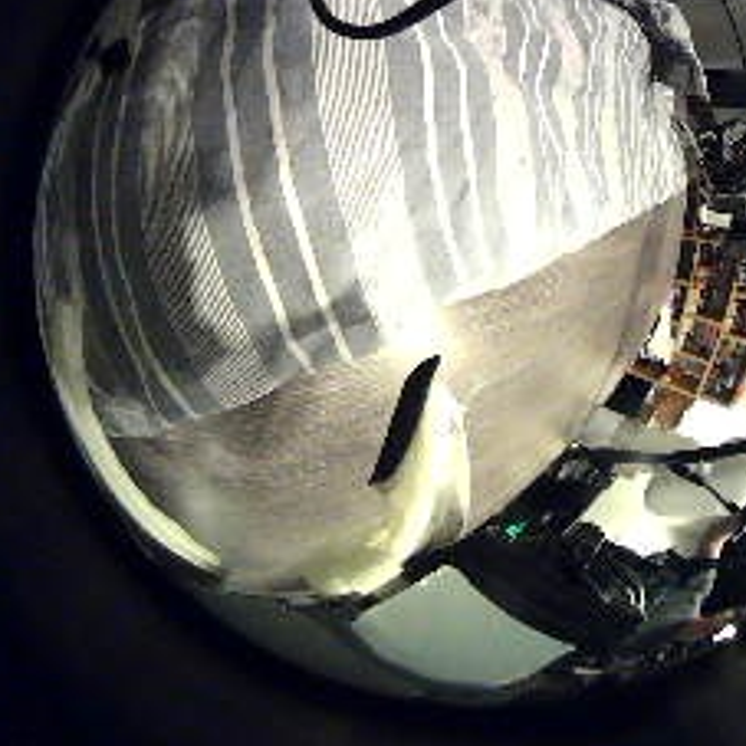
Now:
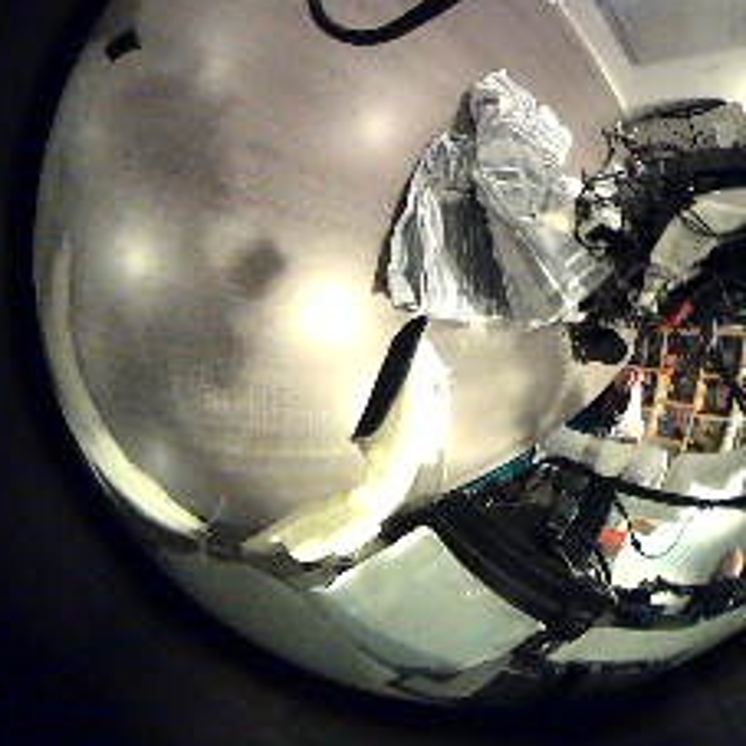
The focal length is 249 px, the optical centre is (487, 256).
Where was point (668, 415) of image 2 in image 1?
[696, 331]
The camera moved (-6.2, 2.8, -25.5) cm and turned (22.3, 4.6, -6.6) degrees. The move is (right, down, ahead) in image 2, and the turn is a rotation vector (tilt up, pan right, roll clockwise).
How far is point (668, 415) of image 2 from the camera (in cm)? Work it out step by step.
Same point in image 1: (696, 331)
Lens distortion: too large to triangulate
Depth by eye ~ 175.4 cm
